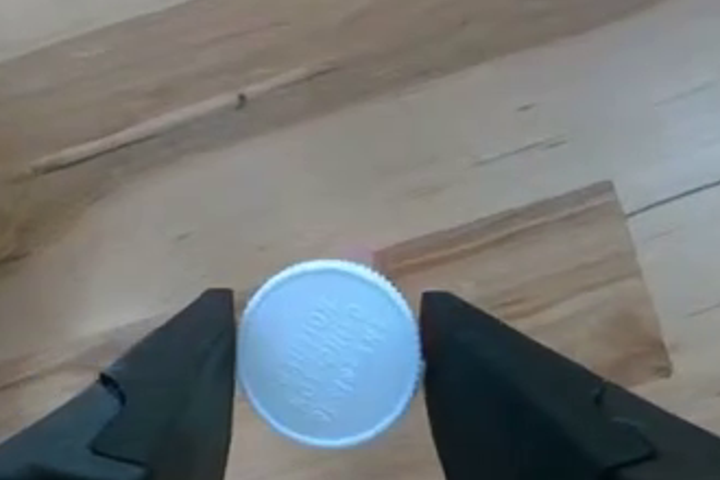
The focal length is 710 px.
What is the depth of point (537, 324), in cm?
15.2
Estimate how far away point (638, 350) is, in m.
0.150
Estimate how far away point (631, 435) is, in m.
0.064
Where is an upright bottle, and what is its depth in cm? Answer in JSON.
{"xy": [328, 354], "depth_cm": 10.0}
